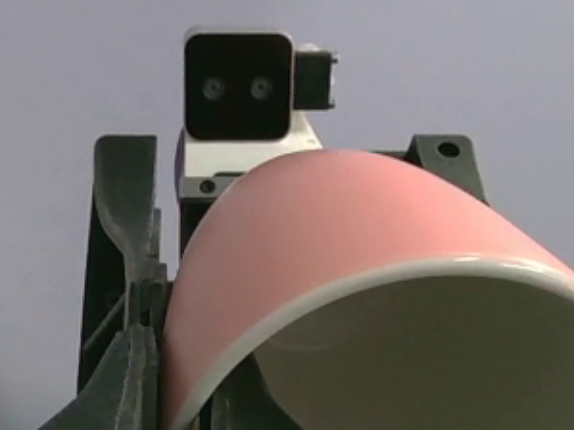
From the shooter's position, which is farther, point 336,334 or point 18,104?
point 18,104

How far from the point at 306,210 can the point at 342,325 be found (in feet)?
0.237

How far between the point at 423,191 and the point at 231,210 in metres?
0.040

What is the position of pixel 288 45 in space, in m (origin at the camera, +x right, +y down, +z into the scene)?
(0.000, -0.064, 0.288)

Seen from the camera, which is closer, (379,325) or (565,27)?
(379,325)

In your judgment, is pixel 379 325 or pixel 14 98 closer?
pixel 379 325

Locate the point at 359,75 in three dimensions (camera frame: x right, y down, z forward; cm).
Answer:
(7.2, -13.9, 77.2)

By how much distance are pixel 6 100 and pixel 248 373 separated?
0.701 meters

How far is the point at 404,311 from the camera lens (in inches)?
7.47

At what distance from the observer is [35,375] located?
77.5 centimetres

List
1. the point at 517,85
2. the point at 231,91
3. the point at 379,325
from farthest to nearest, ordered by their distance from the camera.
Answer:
the point at 517,85 > the point at 231,91 > the point at 379,325

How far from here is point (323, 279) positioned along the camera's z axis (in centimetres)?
10.9

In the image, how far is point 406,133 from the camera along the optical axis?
783mm

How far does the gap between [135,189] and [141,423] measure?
154 mm

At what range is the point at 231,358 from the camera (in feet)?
0.356

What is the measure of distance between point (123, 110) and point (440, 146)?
54.0 centimetres

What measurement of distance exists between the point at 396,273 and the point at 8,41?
2.357ft

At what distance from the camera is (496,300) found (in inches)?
6.68

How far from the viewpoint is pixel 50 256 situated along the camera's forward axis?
30.03 inches

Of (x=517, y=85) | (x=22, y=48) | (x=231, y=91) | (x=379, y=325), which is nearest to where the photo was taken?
(x=379, y=325)

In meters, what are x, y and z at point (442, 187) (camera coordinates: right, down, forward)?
(0.029, -0.005, 0.143)

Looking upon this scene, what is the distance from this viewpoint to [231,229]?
0.146 m

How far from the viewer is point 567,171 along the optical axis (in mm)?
801
